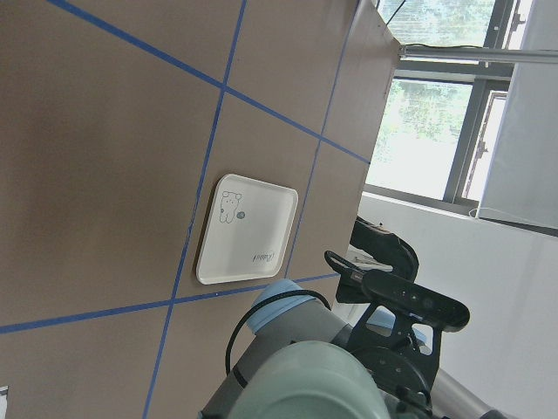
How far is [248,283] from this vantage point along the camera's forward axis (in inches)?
37.07

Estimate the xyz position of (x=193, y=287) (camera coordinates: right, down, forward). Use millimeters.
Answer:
(-164, 147, 783)

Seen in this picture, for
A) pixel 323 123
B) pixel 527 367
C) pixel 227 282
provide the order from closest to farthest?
pixel 227 282 → pixel 323 123 → pixel 527 367

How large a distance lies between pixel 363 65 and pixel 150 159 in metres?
0.768

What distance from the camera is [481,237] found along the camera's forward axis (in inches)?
85.10

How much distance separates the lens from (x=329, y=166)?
3.738ft

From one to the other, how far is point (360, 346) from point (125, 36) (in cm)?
48.4

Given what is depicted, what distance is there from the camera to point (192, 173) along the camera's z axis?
0.705 m

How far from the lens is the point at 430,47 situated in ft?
4.233

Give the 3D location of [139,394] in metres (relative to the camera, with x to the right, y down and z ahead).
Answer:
(-0.252, 0.333, 0.734)

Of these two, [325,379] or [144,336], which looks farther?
[144,336]

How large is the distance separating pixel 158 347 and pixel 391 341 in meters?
0.524

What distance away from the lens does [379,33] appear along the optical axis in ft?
3.910

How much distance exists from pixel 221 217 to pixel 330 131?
45.1 centimetres

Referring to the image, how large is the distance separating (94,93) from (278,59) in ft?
1.362

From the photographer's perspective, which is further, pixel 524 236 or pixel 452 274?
pixel 452 274

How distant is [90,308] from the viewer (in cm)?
60.0

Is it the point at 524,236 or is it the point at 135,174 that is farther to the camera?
the point at 524,236

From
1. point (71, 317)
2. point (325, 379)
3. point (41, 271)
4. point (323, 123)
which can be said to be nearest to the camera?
point (325, 379)

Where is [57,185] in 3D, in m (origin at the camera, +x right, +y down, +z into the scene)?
(-0.281, -0.033, 0.514)

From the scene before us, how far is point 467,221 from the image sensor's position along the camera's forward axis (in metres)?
2.206

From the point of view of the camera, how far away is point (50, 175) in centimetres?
50.3

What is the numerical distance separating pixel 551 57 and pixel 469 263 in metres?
1.298
